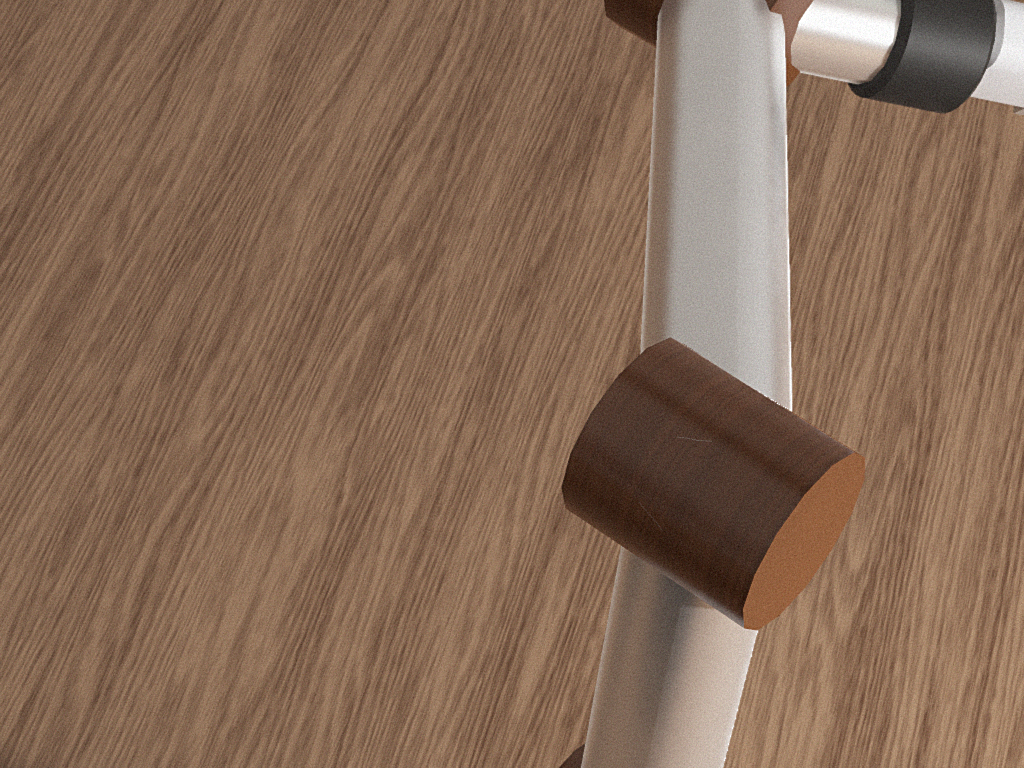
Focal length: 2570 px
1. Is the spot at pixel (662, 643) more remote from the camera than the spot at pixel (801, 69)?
No
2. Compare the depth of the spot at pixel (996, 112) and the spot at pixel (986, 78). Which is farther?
The spot at pixel (996, 112)
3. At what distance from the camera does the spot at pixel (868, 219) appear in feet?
4.8 ft
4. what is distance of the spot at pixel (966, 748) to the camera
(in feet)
4.1 ft
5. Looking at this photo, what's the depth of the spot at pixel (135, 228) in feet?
4.7 ft
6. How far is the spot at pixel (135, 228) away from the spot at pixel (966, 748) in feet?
1.8 ft
